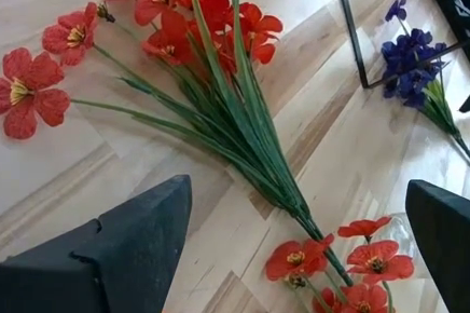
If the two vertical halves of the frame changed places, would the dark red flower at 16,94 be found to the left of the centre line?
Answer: No.
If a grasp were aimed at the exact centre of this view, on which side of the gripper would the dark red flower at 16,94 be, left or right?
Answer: Left.
